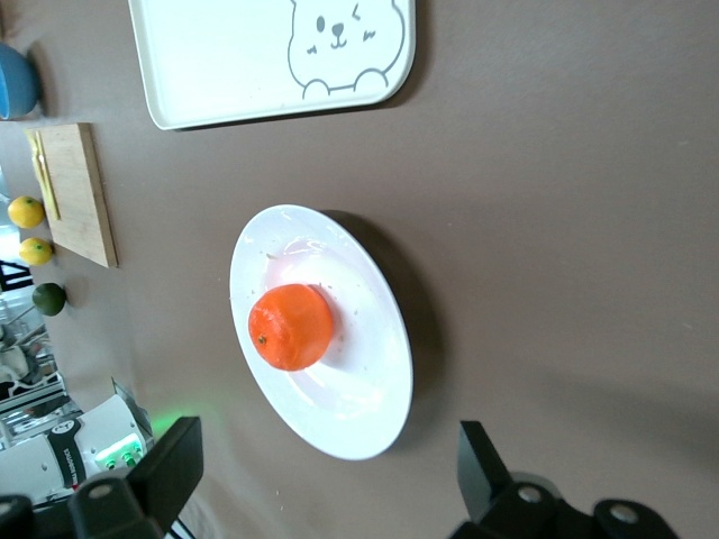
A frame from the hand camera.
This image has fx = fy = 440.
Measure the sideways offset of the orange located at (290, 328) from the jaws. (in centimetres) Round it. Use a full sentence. The lateral offset of the orange located at (290, 328) from the gripper fingertips is 5 cm left.
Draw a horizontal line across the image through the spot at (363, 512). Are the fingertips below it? No.
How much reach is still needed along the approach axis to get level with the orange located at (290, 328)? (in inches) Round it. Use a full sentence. The approach depth from the fingertips to the orange located at (290, 328) is about 7 in.
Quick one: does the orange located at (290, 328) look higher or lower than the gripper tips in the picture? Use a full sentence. The orange located at (290, 328) is higher in the picture.
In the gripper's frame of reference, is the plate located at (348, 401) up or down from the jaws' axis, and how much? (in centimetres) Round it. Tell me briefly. It's 8 cm down.
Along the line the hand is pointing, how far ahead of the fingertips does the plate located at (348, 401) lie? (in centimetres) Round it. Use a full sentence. The remaining forward travel before the fingers are even with the plate located at (348, 401) is 22 cm.
